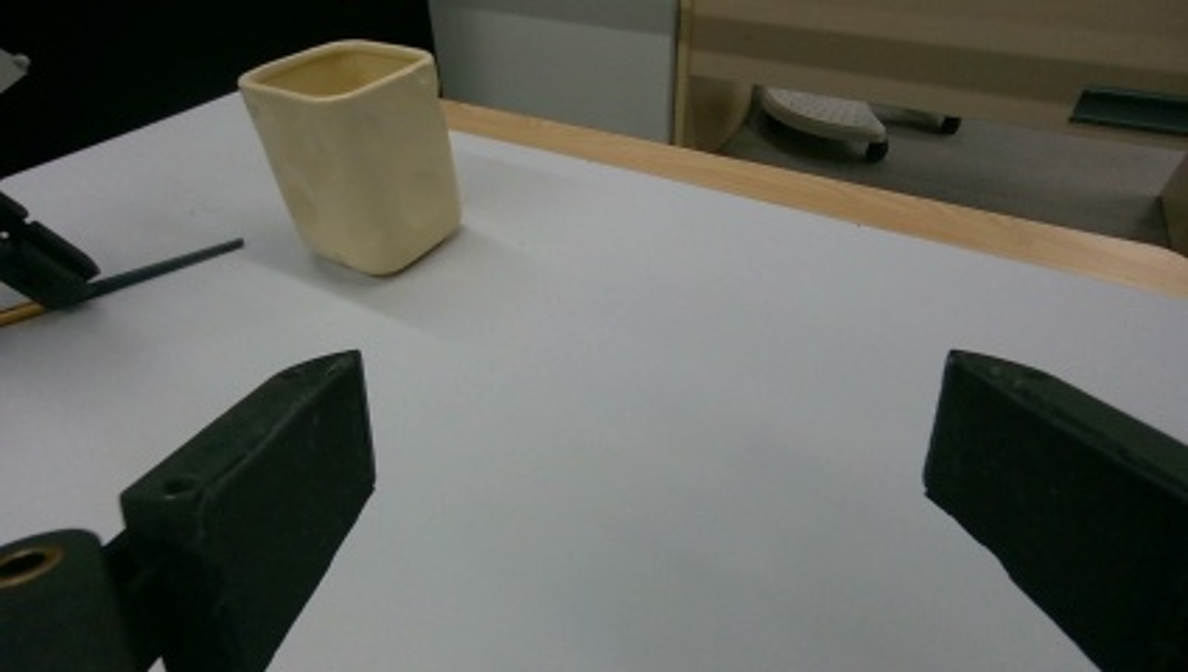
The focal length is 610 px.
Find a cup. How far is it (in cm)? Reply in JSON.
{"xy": [343, 107], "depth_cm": 28.7}
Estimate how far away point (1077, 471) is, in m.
0.069
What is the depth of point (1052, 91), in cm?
112.5
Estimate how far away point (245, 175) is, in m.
0.471
